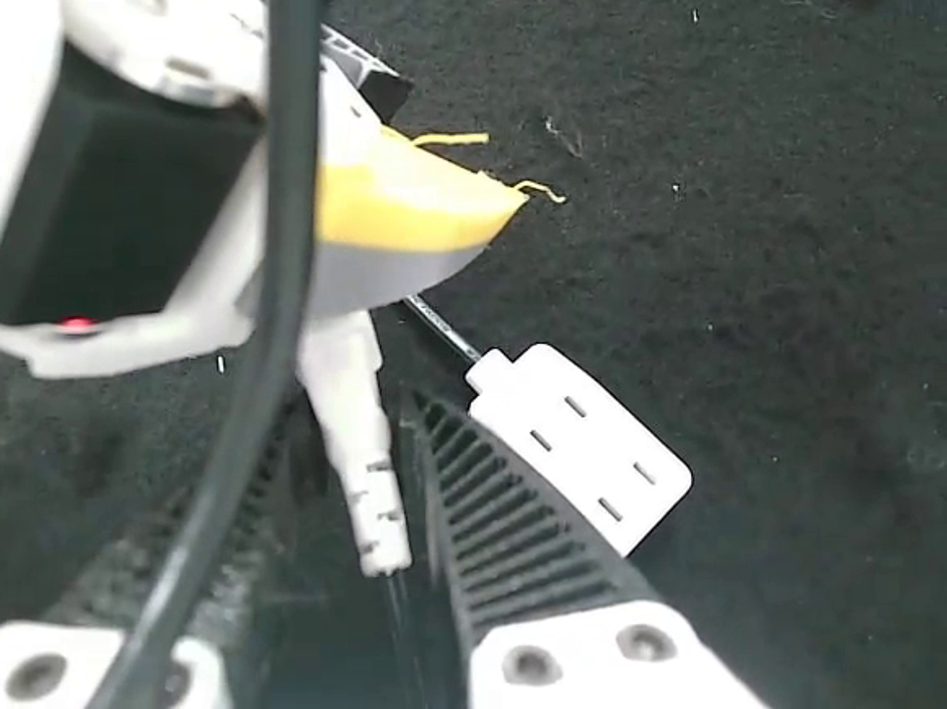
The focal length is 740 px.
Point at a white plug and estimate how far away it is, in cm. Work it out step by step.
Position in the image: (564, 424)
Edge pixels: (486, 353), (662, 517)
Apparent span = sqrt((662 - 486)**2 + (517 - 353)**2) = 241 px
True span ~ 5.5 cm
Depth = focal length * true span / apparent span = 740 * 5.5 / 241 = 16.9 cm
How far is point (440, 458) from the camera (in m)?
0.108
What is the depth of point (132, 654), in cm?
7.2
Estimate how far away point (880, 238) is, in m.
0.213
